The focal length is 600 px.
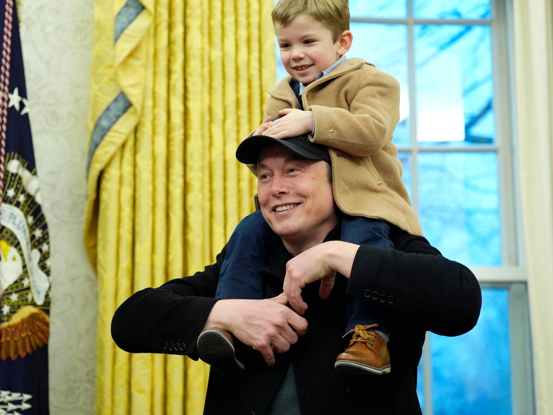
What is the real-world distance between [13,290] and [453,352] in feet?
7.04

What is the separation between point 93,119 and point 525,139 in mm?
2091

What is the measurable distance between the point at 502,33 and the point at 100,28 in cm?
216

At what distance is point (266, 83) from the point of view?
2818mm

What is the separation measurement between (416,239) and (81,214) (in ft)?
5.91

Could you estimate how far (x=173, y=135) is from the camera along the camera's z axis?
2.74 meters

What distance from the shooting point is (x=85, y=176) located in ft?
9.30

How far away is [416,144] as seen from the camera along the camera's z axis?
10.6ft

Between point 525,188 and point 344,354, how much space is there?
2098 mm

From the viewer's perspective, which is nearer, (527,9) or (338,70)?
(338,70)

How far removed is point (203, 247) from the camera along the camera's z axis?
8.81ft

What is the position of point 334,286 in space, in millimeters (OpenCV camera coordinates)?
(143, 196, 1478)

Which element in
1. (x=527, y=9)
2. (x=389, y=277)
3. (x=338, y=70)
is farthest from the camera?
(x=527, y=9)

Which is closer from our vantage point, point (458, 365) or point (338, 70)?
point (338, 70)

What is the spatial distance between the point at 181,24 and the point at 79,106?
627mm

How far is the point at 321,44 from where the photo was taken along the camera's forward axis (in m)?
1.61

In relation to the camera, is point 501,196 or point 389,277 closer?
point 389,277

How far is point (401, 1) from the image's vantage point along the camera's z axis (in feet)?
11.1

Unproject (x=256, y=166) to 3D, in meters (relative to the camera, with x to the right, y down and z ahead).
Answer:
(-0.05, -0.11, 1.60)

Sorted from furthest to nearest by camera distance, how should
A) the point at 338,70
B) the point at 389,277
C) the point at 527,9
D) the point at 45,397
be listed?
the point at 527,9, the point at 45,397, the point at 338,70, the point at 389,277

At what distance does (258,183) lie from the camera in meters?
1.54

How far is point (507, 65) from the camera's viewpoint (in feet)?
10.9

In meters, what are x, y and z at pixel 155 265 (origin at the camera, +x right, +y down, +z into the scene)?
(-0.54, 0.26, 2.64)
